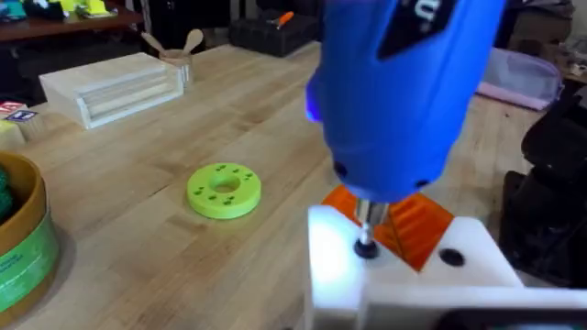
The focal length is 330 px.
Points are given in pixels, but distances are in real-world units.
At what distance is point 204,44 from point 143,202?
2.057 metres

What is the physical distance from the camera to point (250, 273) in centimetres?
33.2

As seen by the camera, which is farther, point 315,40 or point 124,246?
point 315,40

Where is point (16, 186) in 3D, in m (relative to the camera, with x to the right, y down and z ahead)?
(-0.249, 0.016, 0.304)

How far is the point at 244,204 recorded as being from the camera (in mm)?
386

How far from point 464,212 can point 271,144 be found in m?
0.289

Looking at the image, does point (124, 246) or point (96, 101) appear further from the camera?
point (96, 101)

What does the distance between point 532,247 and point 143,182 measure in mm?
467

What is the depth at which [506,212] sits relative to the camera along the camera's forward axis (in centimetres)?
42.2

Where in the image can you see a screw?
[366,245]

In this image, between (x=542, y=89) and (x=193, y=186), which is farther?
(x=542, y=89)

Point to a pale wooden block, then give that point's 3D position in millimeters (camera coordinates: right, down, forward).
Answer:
(115, 87), at (-286, -132, 544)

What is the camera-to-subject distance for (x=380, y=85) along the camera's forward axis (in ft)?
0.238

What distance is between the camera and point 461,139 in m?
0.595

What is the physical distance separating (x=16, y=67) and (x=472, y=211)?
5.068ft

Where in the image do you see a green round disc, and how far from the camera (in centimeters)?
[223,190], 41.8 centimeters

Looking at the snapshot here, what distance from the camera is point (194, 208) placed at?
0.388m

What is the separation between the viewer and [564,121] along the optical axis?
325mm

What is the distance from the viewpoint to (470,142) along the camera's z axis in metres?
0.589

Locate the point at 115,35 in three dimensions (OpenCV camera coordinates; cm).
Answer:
(-171.6, -130.1, 326.0)
